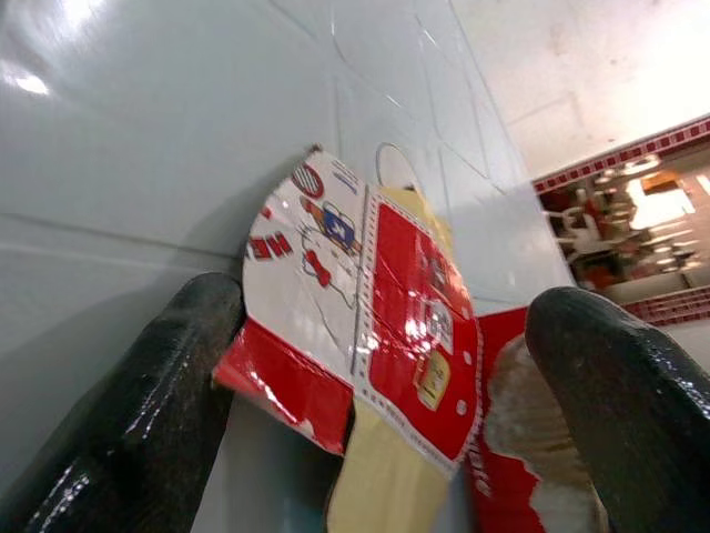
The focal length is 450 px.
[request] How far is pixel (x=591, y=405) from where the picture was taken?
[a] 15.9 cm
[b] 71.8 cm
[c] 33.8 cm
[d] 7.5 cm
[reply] d
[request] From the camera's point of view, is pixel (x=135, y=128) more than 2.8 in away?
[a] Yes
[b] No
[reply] a
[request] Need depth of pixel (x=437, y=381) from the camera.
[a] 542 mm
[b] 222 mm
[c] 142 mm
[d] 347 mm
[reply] c
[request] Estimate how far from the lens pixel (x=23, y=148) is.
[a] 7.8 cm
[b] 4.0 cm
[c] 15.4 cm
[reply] a
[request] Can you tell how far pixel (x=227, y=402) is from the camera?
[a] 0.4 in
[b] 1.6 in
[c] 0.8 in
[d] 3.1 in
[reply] d
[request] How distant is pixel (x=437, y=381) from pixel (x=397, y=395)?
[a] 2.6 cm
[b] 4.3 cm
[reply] a
